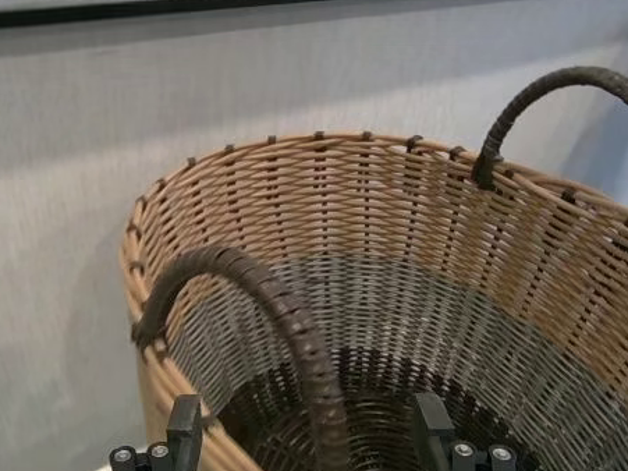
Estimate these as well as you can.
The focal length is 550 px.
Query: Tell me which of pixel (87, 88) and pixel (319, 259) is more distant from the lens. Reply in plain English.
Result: The farther one is pixel (319, 259).
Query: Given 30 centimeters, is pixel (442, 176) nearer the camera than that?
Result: no
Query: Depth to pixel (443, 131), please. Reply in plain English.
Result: I'd estimate 81.9 centimeters.
